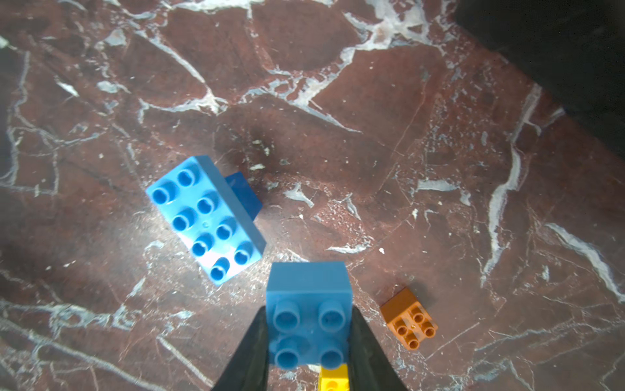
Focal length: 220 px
* **the blue square lego brick at [309, 289] relative to gripper (metres; positive means right and up and forward):** +0.00, +0.02, -0.01
